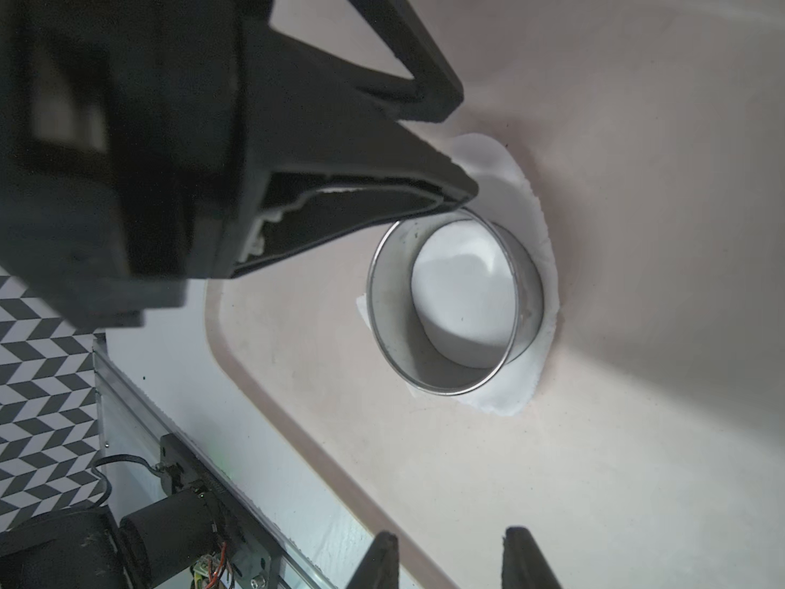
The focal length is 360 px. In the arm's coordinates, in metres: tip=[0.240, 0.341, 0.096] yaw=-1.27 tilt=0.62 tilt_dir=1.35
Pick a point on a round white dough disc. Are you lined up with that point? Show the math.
Round white dough disc: pixel (467, 296)
Spot straight below the gripper: (524, 426)
Error right in the image ≈ -0.026 m
Error up in the image ≈ 0.054 m
Image right, in the arm's axes = (cos(yaw), sin(yaw)) = (cos(-1.27), sin(-1.27)) = (0.296, -0.955)
Image up, in the arm's axes = (-sin(yaw), cos(yaw)) = (0.955, 0.296)
Move = error right × image right + error up × image up = -0.026 × (0.296, -0.955) + 0.054 × (0.955, 0.296) = (0.044, 0.041) m
New position = tip + move = (0.240, 0.341) + (0.044, 0.041) = (0.284, 0.382) m
Length of the move = √(0.044² + 0.041²) = 0.060 m
Lined up (within 0.02 m)? 0.060 ≥ 0.02, so no
